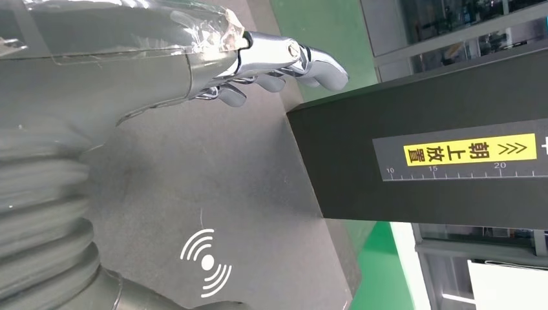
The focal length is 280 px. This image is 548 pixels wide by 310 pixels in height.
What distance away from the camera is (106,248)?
0.532 ft
